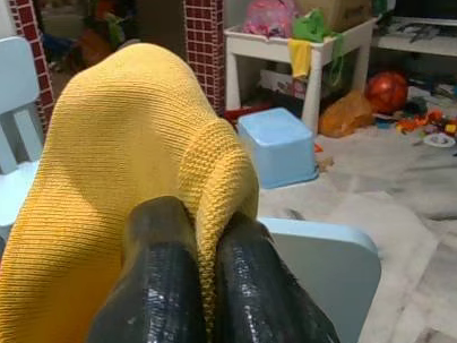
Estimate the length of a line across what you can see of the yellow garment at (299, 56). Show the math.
True size ≈ 12.8 cm
Edge pixels: (299, 40), (299, 77)
Apparent size = 77 − 40 = 37 px
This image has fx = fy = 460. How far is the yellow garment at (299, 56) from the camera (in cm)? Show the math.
Depth = focal length × true size / apparent size = 460 × 12.8 / 37 = 159.1 cm
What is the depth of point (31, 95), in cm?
122.0
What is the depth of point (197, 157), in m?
0.089
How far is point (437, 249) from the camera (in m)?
1.203
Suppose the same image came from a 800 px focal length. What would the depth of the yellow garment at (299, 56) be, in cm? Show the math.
Depth = focal length × true size / apparent size = 800 × 12.8 / 37 = 276.8 cm
